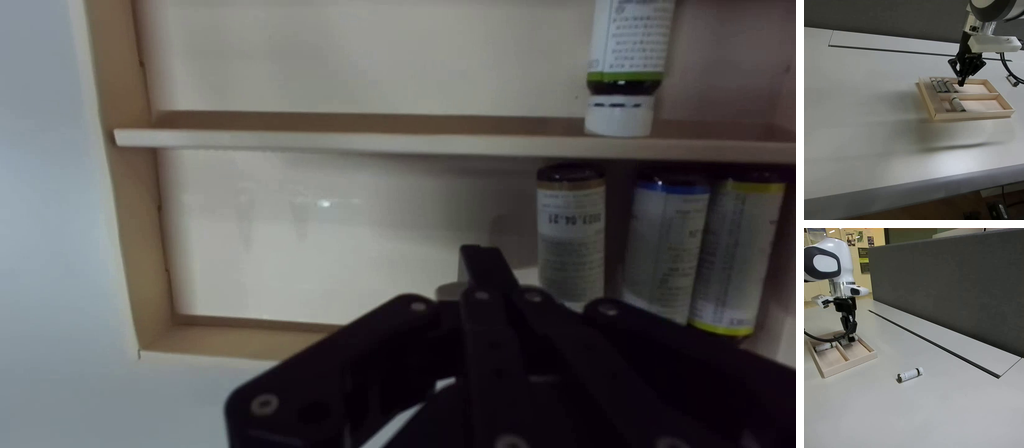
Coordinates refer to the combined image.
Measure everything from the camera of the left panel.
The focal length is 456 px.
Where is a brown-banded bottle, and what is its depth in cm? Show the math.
Location: (570, 239)
Endpoints: (538, 233), (604, 232)
Apparent size = √((604 − 538)² + (233 − 232)²) = 66 px
True size ≈ 2.4 cm
Distance from the camera = focal length × true size ÷ apparent size = 456 × 2.4 ÷ 66 = 16.6 cm
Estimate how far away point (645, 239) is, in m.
0.165
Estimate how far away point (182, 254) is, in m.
0.204
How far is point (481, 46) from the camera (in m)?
0.170
